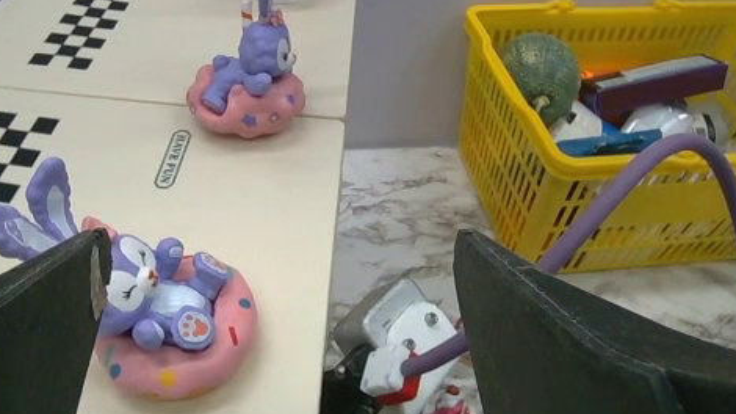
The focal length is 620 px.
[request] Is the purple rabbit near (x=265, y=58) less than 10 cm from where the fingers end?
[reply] no
